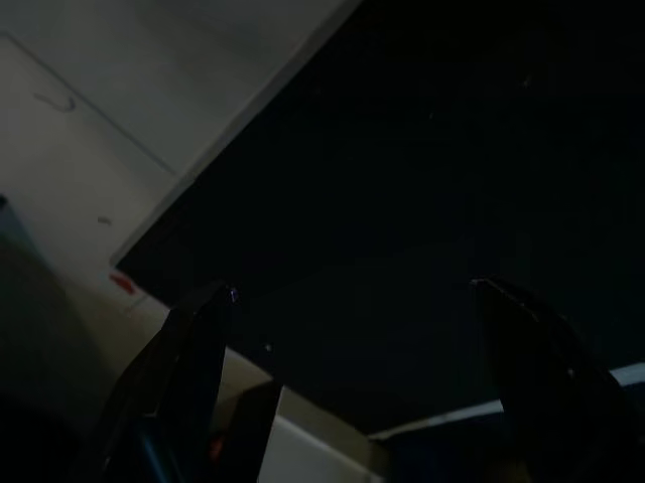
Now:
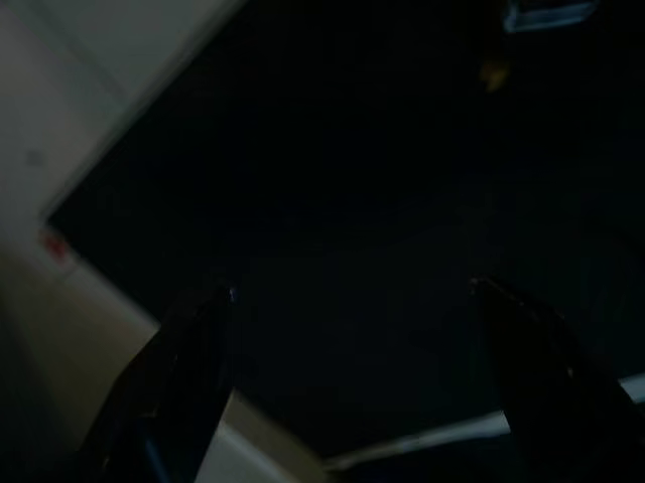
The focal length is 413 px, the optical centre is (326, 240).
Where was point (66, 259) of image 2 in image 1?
[133, 292]
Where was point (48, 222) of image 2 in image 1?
[117, 267]
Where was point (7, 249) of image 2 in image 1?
[83, 287]
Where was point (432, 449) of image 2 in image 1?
[460, 424]
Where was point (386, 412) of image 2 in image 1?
[418, 397]
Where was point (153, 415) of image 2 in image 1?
on the gripper
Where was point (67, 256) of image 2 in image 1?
[134, 290]
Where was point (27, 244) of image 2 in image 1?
[100, 282]
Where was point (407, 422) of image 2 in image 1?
[437, 404]
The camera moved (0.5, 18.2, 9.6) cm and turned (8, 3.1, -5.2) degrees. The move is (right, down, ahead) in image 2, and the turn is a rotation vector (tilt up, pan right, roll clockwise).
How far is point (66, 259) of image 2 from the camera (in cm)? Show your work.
Match in image 1: (133, 292)
Lens distortion: small
With the camera's turn undone = (133, 292) rotated by (-8, -3.1, 5.2) degrees = (93, 334)
Parallax in y = 334 - 259 = 75 px
Pixels from centre = 334 - 240 = 94 px
Depth = (focal length · move down - pixels from centre · move ahead) / parallax = (413 · 18.2 - 94 · 9.6) / 75 = (7516.6 - 902.4) / 75 = 6614.2 / 75 = 88.2 cm
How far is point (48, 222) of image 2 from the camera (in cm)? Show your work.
Match in image 1: (117, 267)
Lens distortion: small
With the camera's turn undone = (117, 267) rotated by (-8, -3.1, 5.2) degrees = (80, 306)
Parallax in y = 306 - 222 = 84 px
Pixels from centre = 306 - 240 = 66 px
Depth = (focal length · move down - pixels from centre · move ahead) / parallax = (413 · 18.2 - 66 · 9.6) / 84 = (7516.6 - 633.6) / 84 = 6883 / 84 = 81.9 cm
